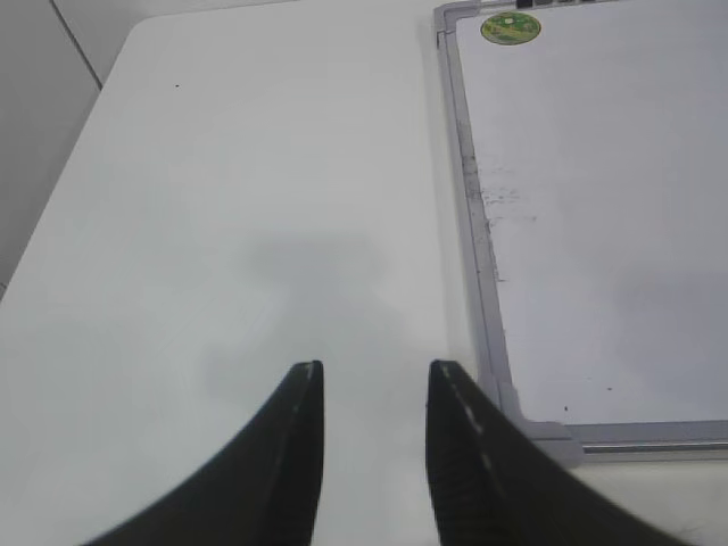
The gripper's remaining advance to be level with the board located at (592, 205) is twenty-seven centimetres.
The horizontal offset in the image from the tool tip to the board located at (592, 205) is fifteen centimetres right.
